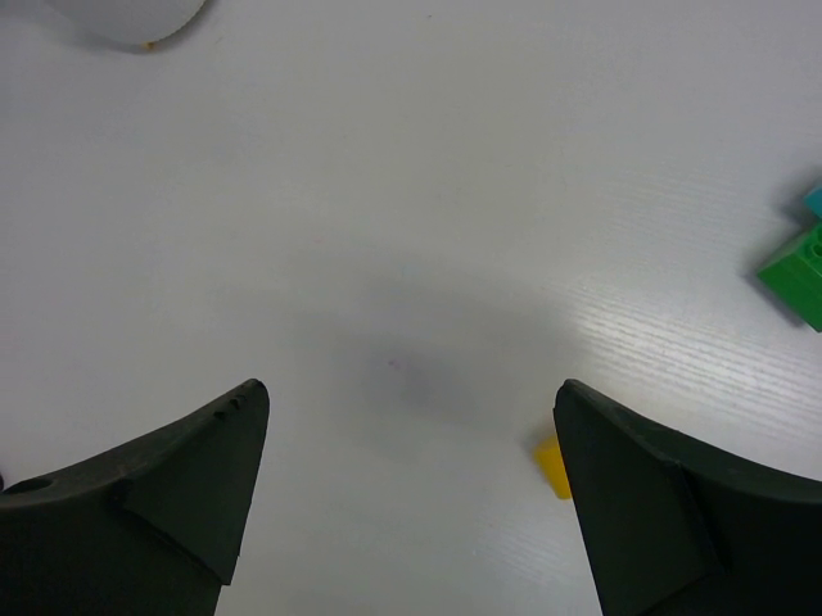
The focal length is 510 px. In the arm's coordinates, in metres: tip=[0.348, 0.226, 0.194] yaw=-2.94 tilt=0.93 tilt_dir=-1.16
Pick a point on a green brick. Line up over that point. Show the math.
Green brick: pixel (791, 275)
Going straight down, the gripper lands at: (492, 362)
Offset right in the image ~ 0.172 m
Offset up in the image ~ 0.049 m
Image right, in the arm's axes = (cos(yaw), sin(yaw)) = (cos(-2.94), sin(-2.94)) = (-0.980, -0.200)
Image up, in the arm's axes = (-sin(yaw), cos(yaw)) = (0.200, -0.980)
Move = offset right * image right + offset up * image up = 0.172 * (-0.980, -0.200) + 0.049 * (0.200, -0.980) = (-0.159, -0.082) m
Target = tip + move = (0.348, 0.226) + (-0.159, -0.082) = (0.189, 0.144) m
Distance to move = sqrt((-0.159)**2 + (-0.082)**2) = 0.179 m
Lined up before moving (within 0.02 m)? 0.179 >= 0.02, so no
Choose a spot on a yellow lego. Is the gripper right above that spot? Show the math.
Yellow lego: pixel (546, 454)
Going straight down, the gripper lands at: (492, 362)
Offset right in the image ~ 0.035 m
Offset up in the image ~ -0.056 m
Image right, in the arm's axes = (cos(yaw), sin(yaw)) = (cos(-2.94), sin(-2.94)) = (-0.980, -0.200)
Image up, in the arm's axes = (-sin(yaw), cos(yaw)) = (0.200, -0.980)
Move = offset right * image right + offset up * image up = 0.035 * (-0.980, -0.200) + (-0.056) * (0.200, -0.980) = (-0.046, 0.048) m
Target = tip + move = (0.348, 0.226) + (-0.046, 0.048) = (0.302, 0.274) m
Distance to move = sqrt((-0.046)**2 + 0.048**2) = 0.066 m
Lined up (within 0.02 m)? 0.066 >= 0.02, so no
